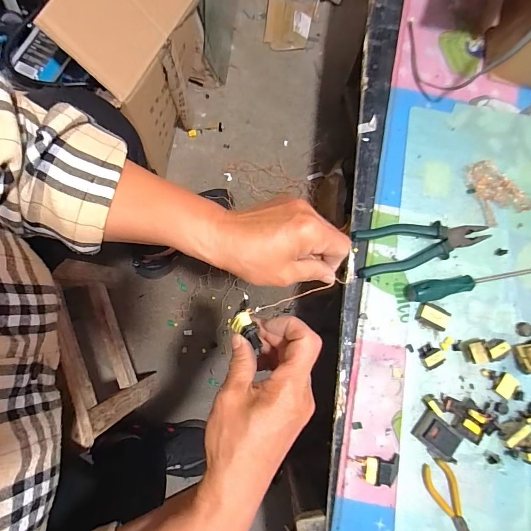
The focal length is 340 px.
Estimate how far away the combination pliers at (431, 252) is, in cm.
50.9
